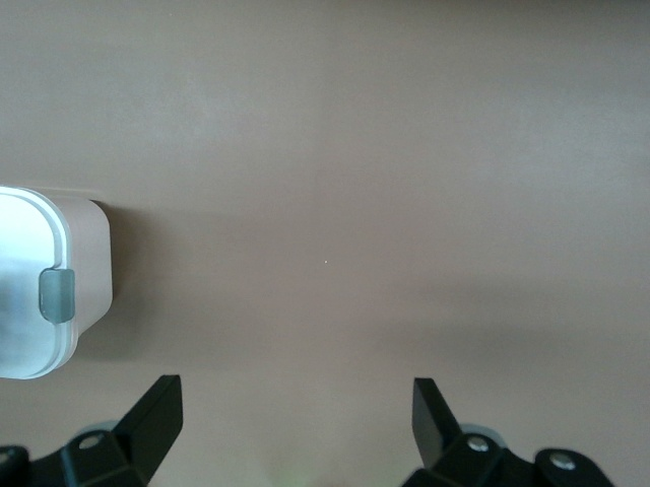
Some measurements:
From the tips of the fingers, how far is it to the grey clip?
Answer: around 16.8 inches
